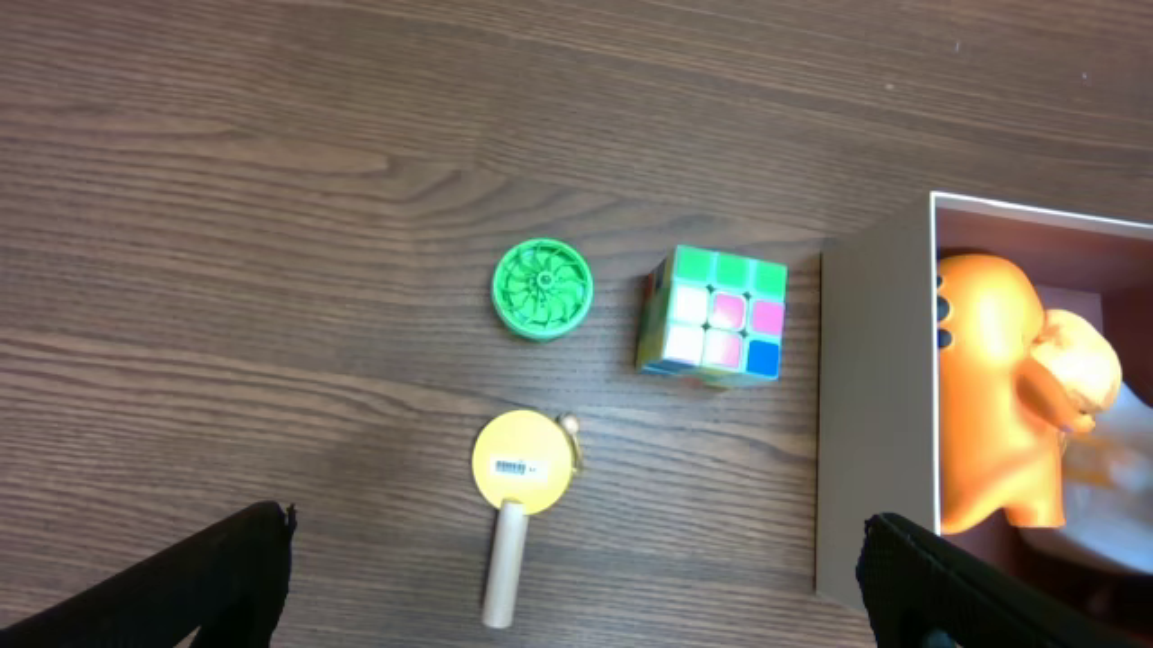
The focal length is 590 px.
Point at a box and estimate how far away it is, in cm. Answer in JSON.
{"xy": [1083, 254], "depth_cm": 29.7}
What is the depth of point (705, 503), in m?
0.310
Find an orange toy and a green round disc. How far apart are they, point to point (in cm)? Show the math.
Orange toy: at (1006, 405), depth ≈ 27.4 cm
Green round disc: at (543, 279), depth ≈ 29.8 cm
Offset across the image ≈ 22.9 cm
Depth offset = 29.8 - 27.4 = 2.4 cm
Straight-line distance = sqrt(offset across the image^2 + depth offset^2) = sqrt(22.9^2 + 2.4^2) = 23.0 cm
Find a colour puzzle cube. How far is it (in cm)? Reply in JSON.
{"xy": [714, 290], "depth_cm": 27.3}
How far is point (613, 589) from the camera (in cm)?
29.6
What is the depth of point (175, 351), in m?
0.289
